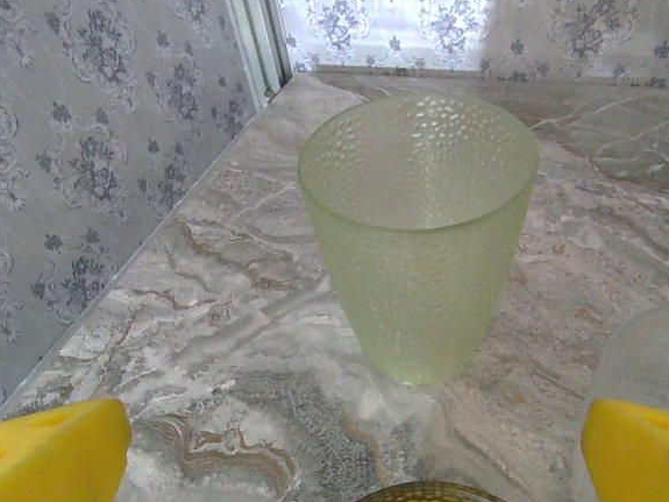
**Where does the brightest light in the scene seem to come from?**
The back, through the patterned backdrop

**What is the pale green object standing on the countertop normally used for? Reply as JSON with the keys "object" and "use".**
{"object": "tumbler", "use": "holding drinks"}

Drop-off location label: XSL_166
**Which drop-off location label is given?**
XSL_166

**How far does the surface at x=559, y=294 lie from the point of view of this shot?**
approximately 23.9 centimetres

**What distance is the frosted pale-green dimpled tumbler at pixel x=418, y=242 from the camera at?**
approximately 12.8 centimetres

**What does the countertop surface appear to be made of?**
Marble or marble-look stone

